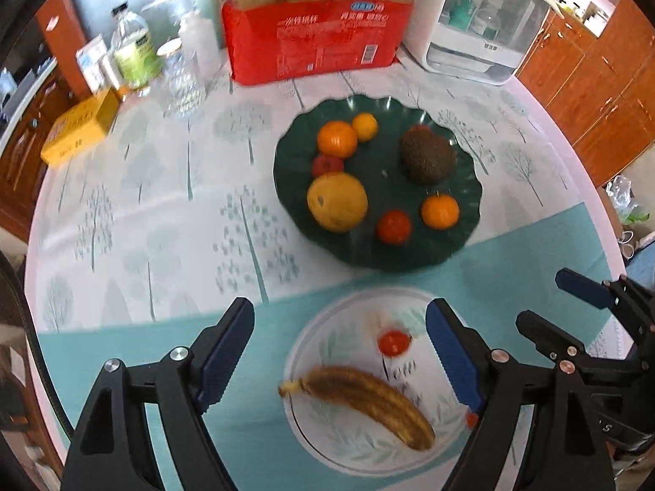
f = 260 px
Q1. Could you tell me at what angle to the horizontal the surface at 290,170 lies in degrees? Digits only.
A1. 20

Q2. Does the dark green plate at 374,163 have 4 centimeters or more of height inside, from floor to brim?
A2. No

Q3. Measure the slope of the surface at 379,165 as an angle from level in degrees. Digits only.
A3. 1

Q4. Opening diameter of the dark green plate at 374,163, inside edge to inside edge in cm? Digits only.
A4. 22

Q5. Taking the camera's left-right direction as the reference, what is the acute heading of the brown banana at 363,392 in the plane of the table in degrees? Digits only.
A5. 27

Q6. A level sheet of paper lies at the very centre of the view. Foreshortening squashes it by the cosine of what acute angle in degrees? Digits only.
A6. 20

